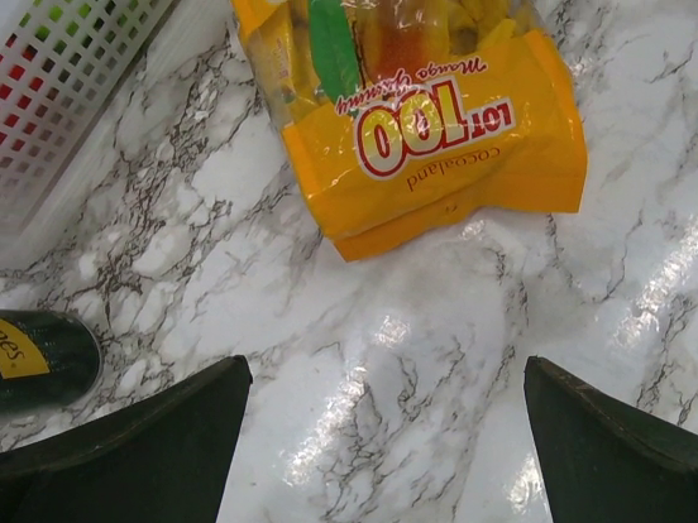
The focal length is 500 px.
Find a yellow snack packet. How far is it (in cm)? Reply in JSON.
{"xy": [422, 111], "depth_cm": 20.5}
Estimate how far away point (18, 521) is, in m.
0.063
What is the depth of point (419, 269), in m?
0.276
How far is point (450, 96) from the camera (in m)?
0.206
